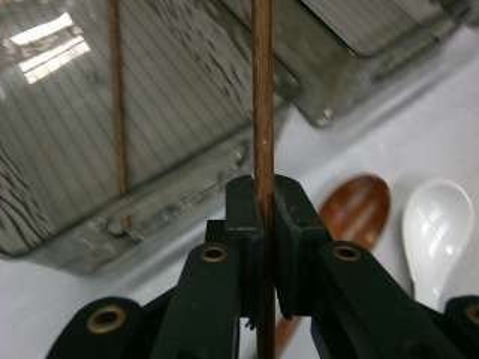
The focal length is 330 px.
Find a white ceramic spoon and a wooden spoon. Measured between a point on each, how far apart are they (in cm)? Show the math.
White ceramic spoon: pixel (439, 210), depth ≈ 20.6 cm
Wooden spoon: pixel (355, 208), depth ≈ 20.3 cm
Gap in the image plane ≈ 5.5 cm
Depth gap = 20.6 - 20.3 = 0.3 cm
Straight-line distance = √(gap in the image plane² + depth gap²) = √(5.5² + 0.3²) = 5.5 cm
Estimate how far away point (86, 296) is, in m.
0.189
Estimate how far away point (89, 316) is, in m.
0.057
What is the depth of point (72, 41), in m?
0.257
